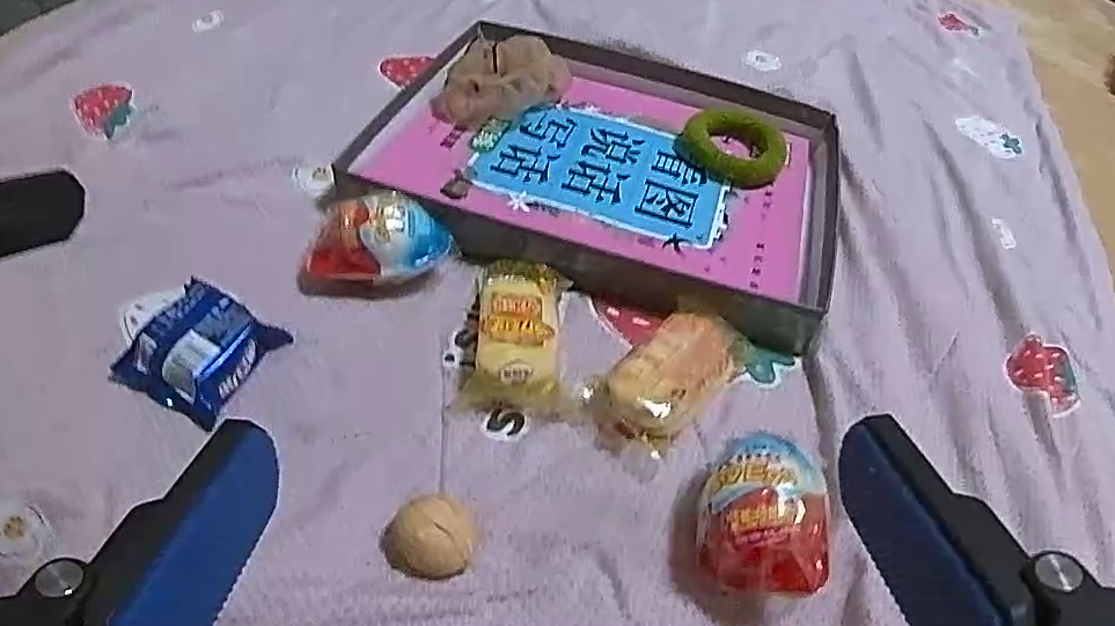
If an outpainting tool extended the scene outward past the tan scrunchie, away from the blue wrapper, which border would grow, right or left?
right
Where should a robot be, right or left of the blue wrapper, to push it away from the side edge of the picture it's nearest?
left
Which half of the picture would contain the part of the shallow dark box seen at (820, 211), left or right, after a flip that keeps the left and right edges where they are?
right
Which would leave less of the scene visible when the robot holds it up to its camera, the tan scrunchie or the tan ball?
the tan scrunchie
Which would leave less of the scene visible when the robot holds it up to its camera, the tan ball or the tan scrunchie?
the tan scrunchie
Which half, top or bottom, does the shallow dark box seen at (820, 211) occupy after the frame is given a three-quarter turn clockwise?
top
